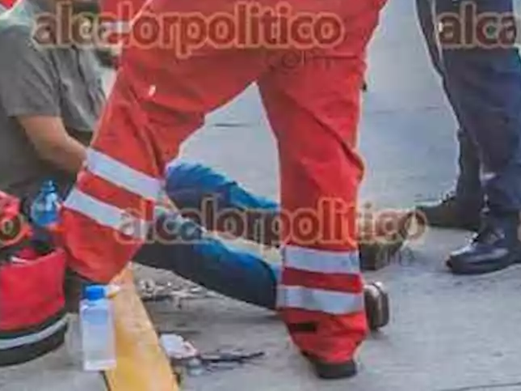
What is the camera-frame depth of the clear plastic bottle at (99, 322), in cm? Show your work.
Edge pixels: (94, 284), (98, 371)
Real size parallel to the image plane ≈ 22.7 cm
Apparent size = √((98 - 94)² + (371 - 284)²) = 87 px
Focal length ≈ 1570 px
Depth = focal length × real size / apparent size = 1570 × 22.7 / 87 = 409.6 cm
